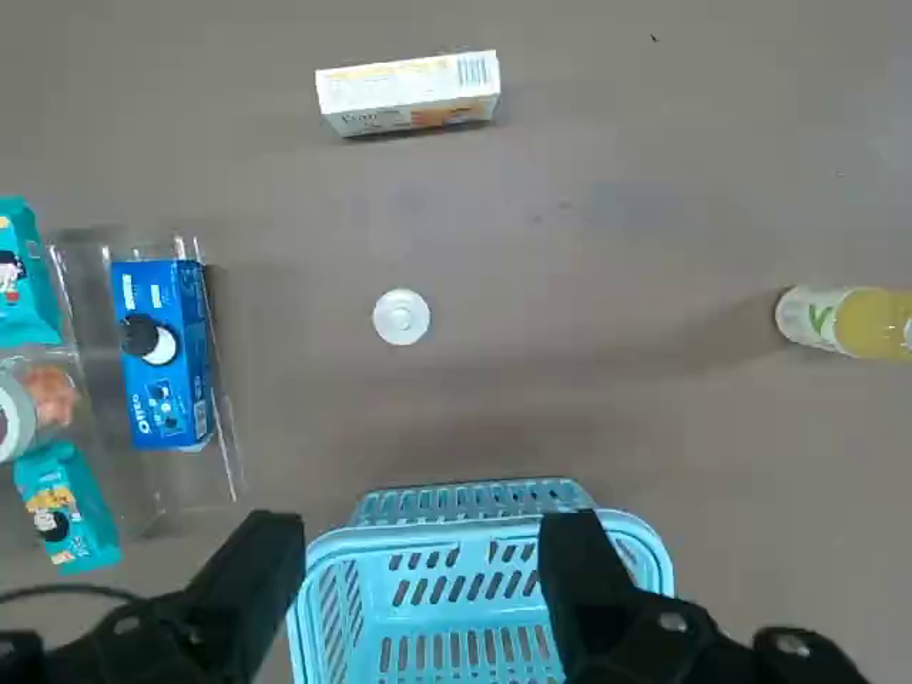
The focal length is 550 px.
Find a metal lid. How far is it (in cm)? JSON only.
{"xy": [401, 318], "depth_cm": 58.2}
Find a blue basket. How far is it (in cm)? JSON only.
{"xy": [478, 584], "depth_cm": 63.8}
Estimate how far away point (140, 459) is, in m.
0.602
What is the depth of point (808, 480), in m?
0.634
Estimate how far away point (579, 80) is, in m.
0.562
